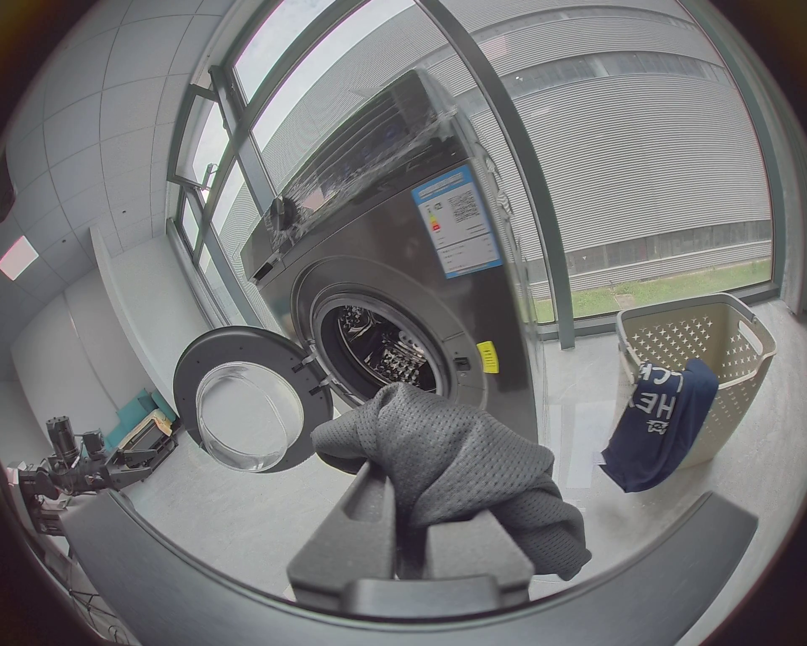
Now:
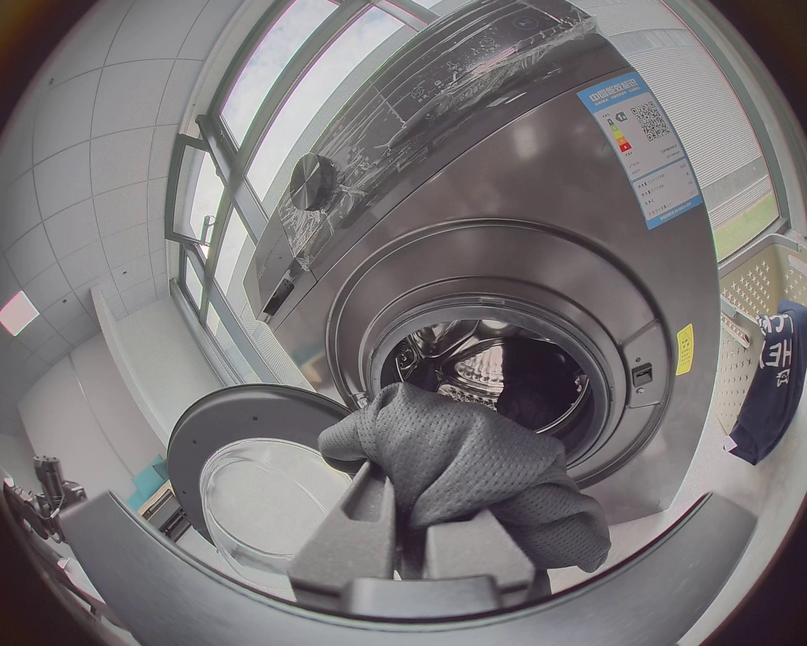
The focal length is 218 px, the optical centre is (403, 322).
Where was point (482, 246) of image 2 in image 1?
[363, 271]
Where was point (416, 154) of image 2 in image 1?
[331, 216]
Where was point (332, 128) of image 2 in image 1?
[294, 180]
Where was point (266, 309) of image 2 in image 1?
[255, 276]
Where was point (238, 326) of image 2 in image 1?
[229, 269]
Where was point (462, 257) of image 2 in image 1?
[355, 274]
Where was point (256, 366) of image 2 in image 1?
[241, 305]
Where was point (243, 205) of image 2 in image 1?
[244, 158]
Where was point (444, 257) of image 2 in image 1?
[347, 272]
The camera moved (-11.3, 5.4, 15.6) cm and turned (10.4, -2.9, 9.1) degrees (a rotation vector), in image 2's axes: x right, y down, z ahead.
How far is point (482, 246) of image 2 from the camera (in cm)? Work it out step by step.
Same point in image 1: (363, 271)
Lens distortion: small
Without the rotation = (363, 271) rotated by (-10.4, 2.9, -9.1) degrees = (371, 317)
Shift in x = 371 - 482 = -111 px
Pixels from centre = 371 - 403 = -32 px
Depth = (focal length · move right - pixels from centre · move ahead) / shift = (218 · (-11.3) - (-32) · 15.6) / (-111) = (-2463.4 - (-499.2)) / (-111) = -1964.2 / (-111) = 17.7 cm
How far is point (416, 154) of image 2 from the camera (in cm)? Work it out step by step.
Same point in image 1: (331, 216)
Lens distortion: too large to triangulate
Depth ≈ 14.5 cm
